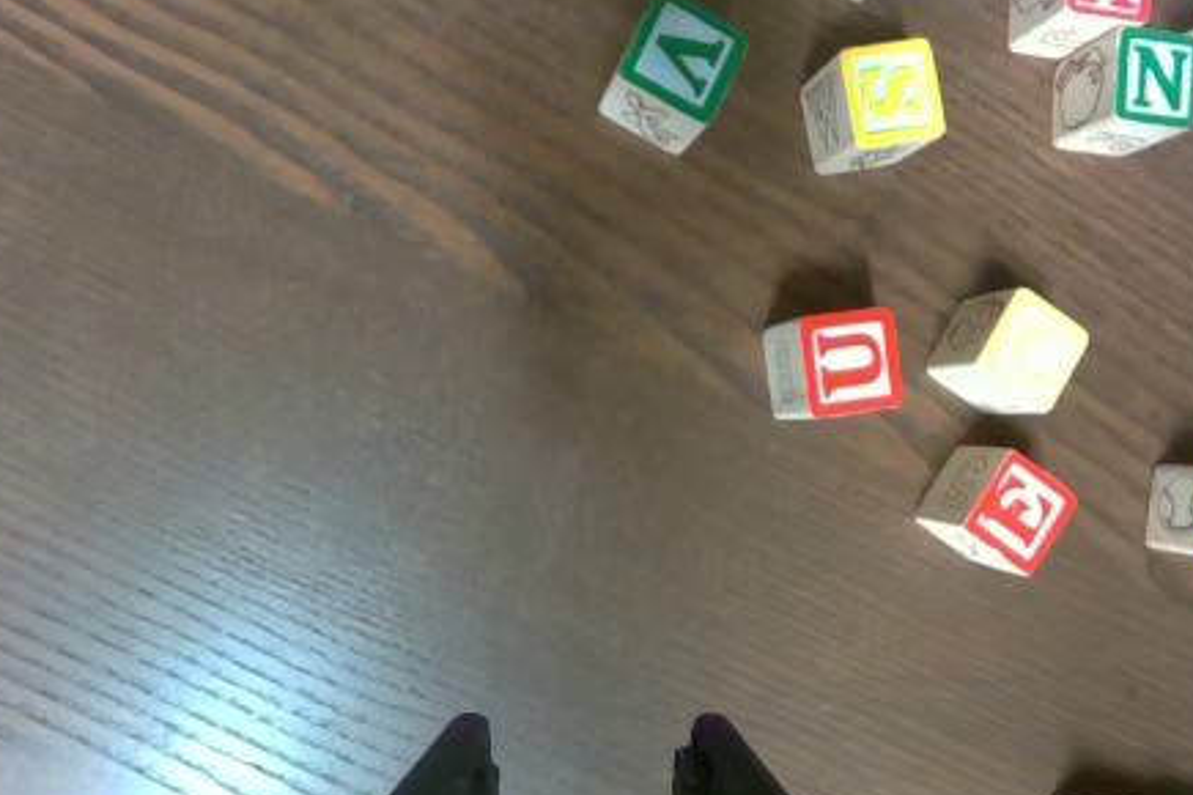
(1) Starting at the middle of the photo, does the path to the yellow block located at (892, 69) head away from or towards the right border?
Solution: towards
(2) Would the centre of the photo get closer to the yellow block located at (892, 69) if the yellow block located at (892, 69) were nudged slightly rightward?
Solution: no
